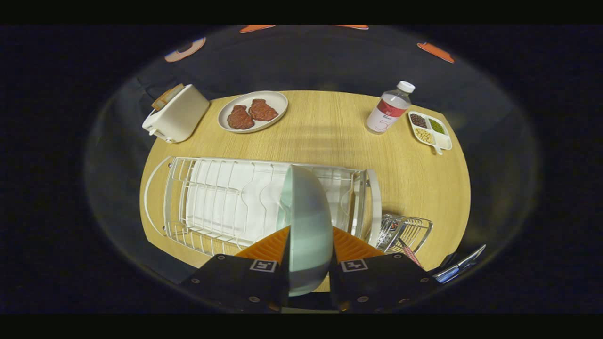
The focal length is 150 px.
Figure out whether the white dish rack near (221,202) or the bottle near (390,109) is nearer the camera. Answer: the bottle
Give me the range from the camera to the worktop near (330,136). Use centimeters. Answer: 35 cm
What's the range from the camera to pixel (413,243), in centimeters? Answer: 28 cm
